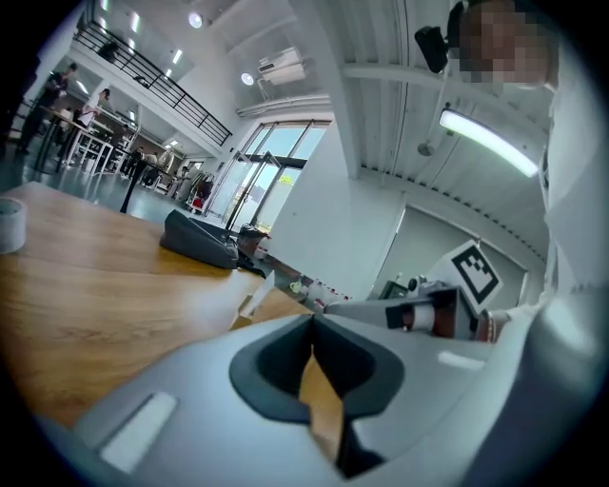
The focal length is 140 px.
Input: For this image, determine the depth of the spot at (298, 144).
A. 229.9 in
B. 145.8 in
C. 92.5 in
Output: B.
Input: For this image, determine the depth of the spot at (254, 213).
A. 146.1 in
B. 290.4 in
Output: A.
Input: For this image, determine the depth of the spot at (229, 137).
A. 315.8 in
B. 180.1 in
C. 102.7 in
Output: B.
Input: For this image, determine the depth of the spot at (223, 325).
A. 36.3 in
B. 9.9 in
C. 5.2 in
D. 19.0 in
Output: B.
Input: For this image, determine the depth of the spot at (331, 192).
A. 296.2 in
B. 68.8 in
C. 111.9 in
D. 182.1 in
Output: C.
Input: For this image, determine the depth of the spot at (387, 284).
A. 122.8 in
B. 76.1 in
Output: B.
